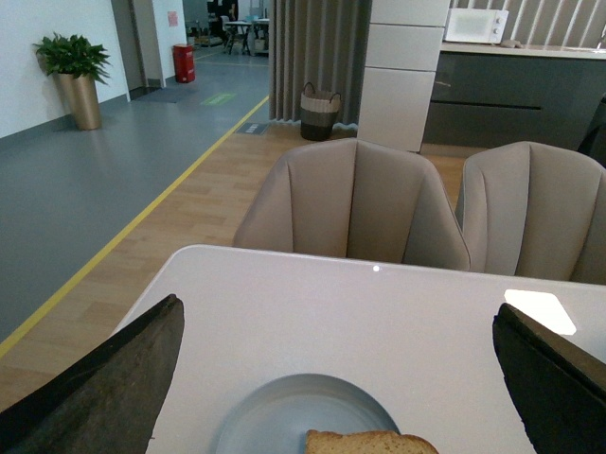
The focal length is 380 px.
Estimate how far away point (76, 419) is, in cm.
6.0
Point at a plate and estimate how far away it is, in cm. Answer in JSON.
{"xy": [272, 420], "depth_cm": 44.6}
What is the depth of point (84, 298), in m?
1.683
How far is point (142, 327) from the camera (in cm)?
8.2
